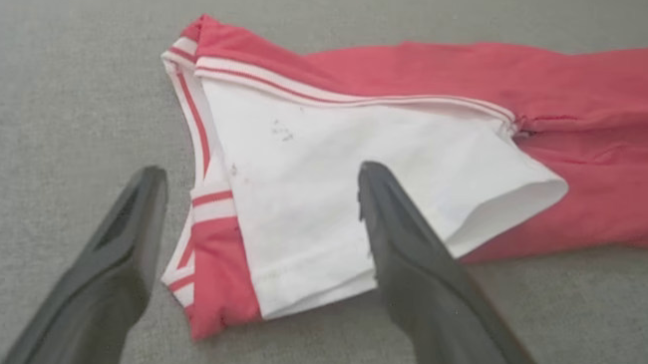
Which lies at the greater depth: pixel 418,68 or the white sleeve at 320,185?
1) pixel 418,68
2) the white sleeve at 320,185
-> 1) pixel 418,68
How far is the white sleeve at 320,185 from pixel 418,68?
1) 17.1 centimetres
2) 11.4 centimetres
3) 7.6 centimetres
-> 2) 11.4 centimetres
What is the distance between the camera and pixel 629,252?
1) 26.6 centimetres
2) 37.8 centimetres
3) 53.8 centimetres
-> 1) 26.6 centimetres
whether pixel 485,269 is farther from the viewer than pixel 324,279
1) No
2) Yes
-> 2) Yes
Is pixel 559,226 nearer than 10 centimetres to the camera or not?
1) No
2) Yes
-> 1) No
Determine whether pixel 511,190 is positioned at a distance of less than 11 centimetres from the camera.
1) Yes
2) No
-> 2) No
